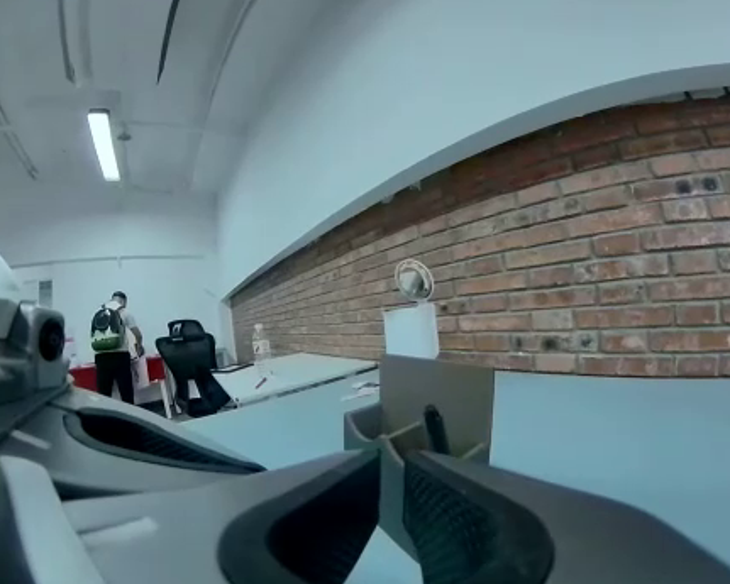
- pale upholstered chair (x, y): not in the image
